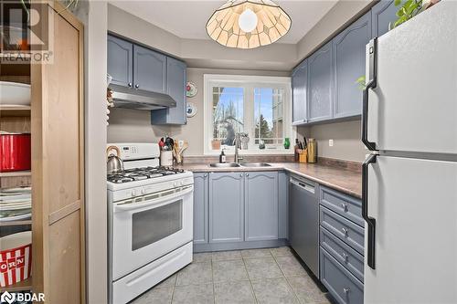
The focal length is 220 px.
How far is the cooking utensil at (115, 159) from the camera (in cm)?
195.3
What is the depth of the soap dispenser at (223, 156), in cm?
289.3
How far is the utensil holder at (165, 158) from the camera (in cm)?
261.3
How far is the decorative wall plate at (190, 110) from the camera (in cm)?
293.9
